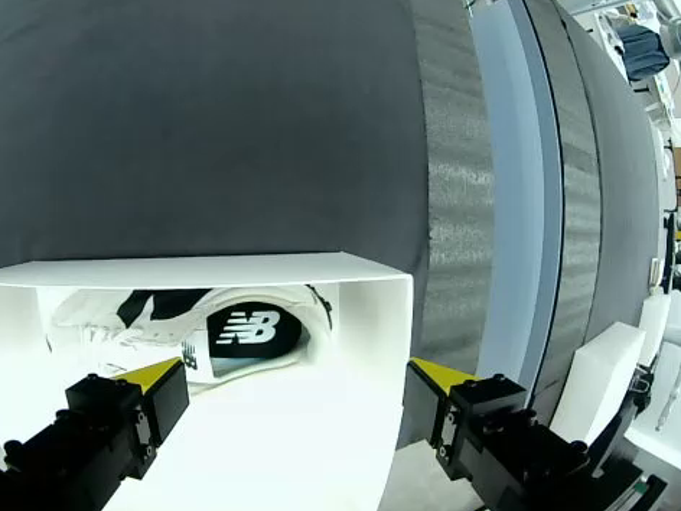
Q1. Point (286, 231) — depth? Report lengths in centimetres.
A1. ~31.2 cm

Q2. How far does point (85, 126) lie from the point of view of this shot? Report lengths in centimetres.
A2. ~22.2 cm

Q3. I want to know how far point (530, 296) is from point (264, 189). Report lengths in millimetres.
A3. ~585 mm

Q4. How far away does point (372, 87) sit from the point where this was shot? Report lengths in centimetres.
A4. ~32.6 cm

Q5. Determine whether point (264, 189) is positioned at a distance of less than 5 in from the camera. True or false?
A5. false

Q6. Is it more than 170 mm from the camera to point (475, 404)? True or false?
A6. false

